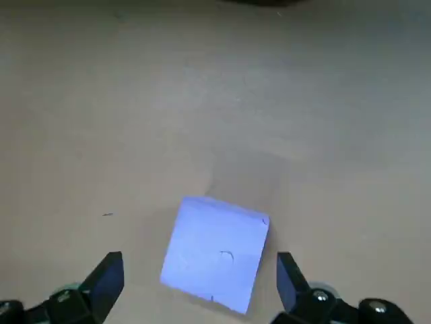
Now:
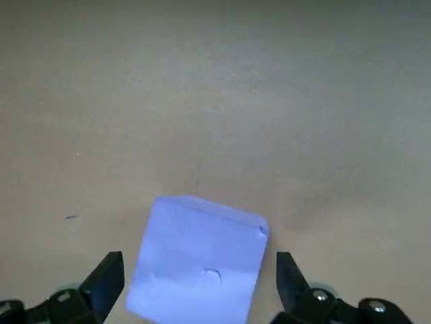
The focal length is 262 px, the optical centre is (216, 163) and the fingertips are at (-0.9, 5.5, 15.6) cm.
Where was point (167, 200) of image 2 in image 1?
[192, 200]
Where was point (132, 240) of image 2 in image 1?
[162, 232]
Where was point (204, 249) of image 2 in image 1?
[220, 236]
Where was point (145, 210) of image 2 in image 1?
[173, 209]
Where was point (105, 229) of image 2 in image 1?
[137, 225]
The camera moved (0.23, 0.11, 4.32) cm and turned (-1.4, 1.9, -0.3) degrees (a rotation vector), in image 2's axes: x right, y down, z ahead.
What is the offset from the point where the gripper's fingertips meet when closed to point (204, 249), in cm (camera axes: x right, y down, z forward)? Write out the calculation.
In image 1: (220, 236)
Lens distortion: small
Corrected for the turn = (220, 236) rotated by (1.4, -1.9, 0.3) degrees = (211, 229)
Disparity in y = 229 − 249 = -20 px
Pixels from centre = 229 − 163 = 66 px
Depth = (focal length × move down − pixels from centre × move ahead) / disparity = (262 × 0.11 − 66 × 4.32) / (-20) = (28.82 − 285.12) / (-20) = -256.3 / (-20) = 12.8 cm
Right of the camera = (x − centre x) × depth / focal length = (204 − 216) × 12.8 / 262 = -0.6 cm
Down from the camera = (y − centre y) × depth / focal length = (249 − 163) × 12.8 / 262 = 4.2 cm
Offset = (right, down, depth) − fingertips = (-0.6, 4.2, 12.8) − (-0.9, 5.5, 15.6) = (0.3, -1.3, -2.8) cm
Between the fingers? maybe
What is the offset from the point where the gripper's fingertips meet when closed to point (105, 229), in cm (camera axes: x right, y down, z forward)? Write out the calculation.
In image 1: (137, 225)
Lens distortion: small
Corrected for the turn = (137, 225) rotated by (1.4, -1.9, 0.3) degrees = (128, 218)
Disparity in x = 128 − 105 = 23 px
Pixels from centre = 128 − 216 = -88 px
Depth = (focal length × move right − pixels from centre × move ahead) / disparity = (262 × 0.23 − (-88) × 4.32) / 23 = (60.26 − (-380.16)) / 23 = 440.42 / 23 = 19.1 cm
Right of the camera = (x − centre x) × depth / focal length = (105 − 216) × 19.1 / 262 = -8.1 cm
Down from the camera = (y − centre y) × depth / focal length = (229 − 163) × 19.1 / 262 = 4.8 cm
Offset = (right, down, depth) − fingertips = (-8.1, 4.8, 19.1) − (-0.9, 5.5, 15.6) = (-7.2, -0.7, 3.5) cm
Between the fingers? no
